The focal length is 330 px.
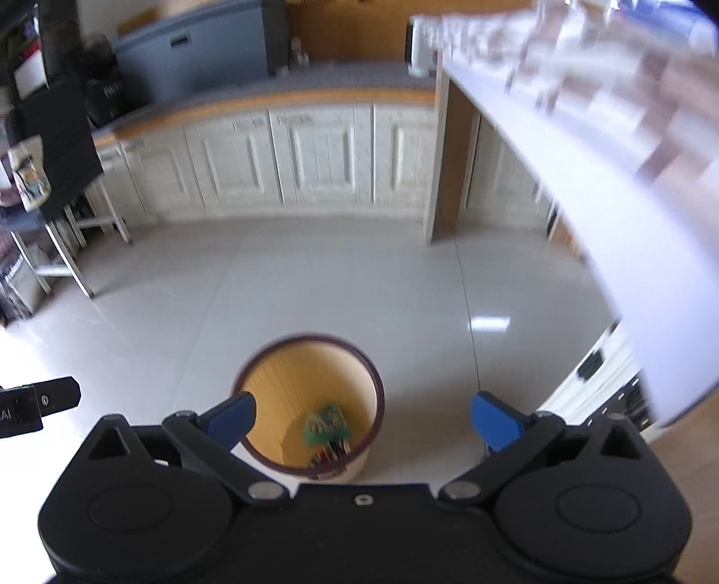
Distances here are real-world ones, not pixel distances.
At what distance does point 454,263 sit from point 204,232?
3.279 ft

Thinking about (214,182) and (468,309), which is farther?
(214,182)

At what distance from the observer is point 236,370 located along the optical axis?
0.828 meters

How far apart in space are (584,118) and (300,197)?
1204mm

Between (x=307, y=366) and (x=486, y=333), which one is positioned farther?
(x=486, y=333)

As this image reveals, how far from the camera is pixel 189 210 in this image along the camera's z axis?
1262 millimetres

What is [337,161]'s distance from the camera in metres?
1.082

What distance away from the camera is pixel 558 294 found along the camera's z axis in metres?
0.983

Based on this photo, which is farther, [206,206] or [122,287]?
[206,206]

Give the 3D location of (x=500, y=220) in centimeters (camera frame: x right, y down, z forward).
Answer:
(52.0, -35.8, 120.3)

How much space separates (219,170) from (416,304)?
89.5 centimetres

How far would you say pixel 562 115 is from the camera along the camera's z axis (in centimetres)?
13.3

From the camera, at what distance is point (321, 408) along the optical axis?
0.726 metres

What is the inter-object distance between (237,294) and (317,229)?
1.307 feet

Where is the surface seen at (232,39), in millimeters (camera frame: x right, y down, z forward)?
(-502, -1016, 860)

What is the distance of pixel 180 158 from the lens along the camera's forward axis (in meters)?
1.064

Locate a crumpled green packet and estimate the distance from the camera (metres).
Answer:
(327,425), 0.687 metres

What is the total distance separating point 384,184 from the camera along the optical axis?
1.144 meters
